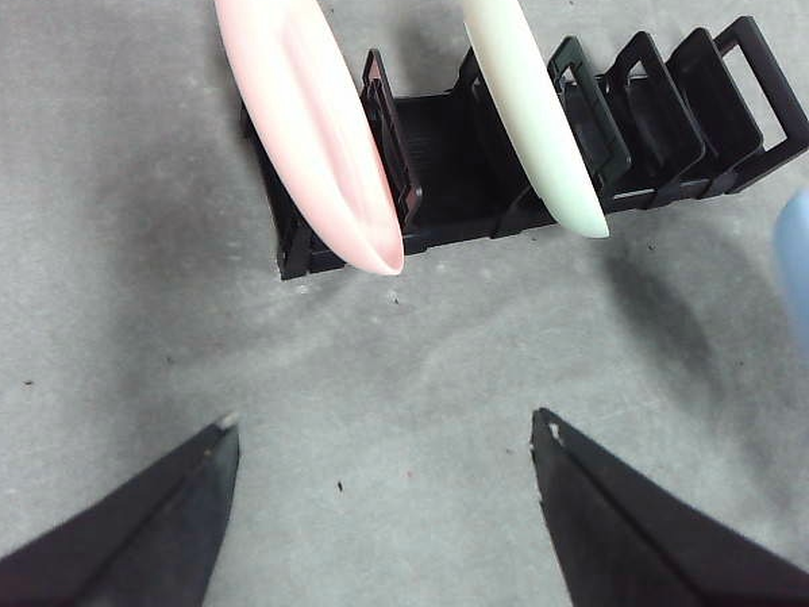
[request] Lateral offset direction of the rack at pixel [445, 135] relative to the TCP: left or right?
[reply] right
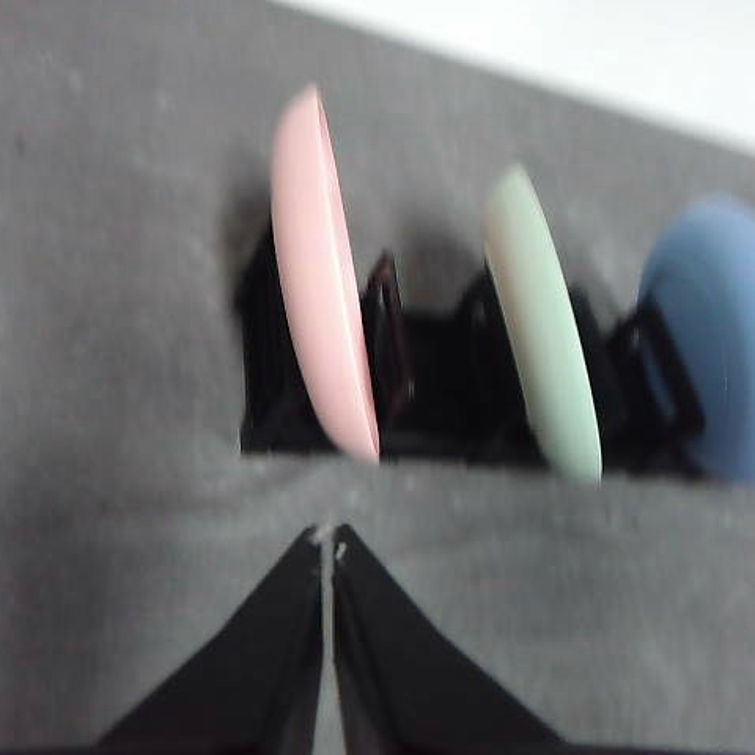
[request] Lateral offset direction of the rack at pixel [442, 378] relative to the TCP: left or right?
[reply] right
